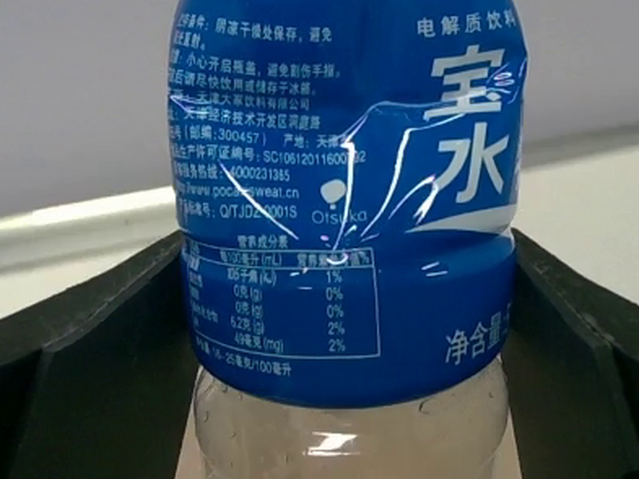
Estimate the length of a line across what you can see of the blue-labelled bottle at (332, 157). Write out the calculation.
Actual size ≈ 6.2 cm
Opposite edges: (173, 157), (519, 157)
Size in the image = 519 − 173 = 346 px
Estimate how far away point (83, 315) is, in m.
0.091
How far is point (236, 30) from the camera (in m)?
0.103
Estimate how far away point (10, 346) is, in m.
0.078
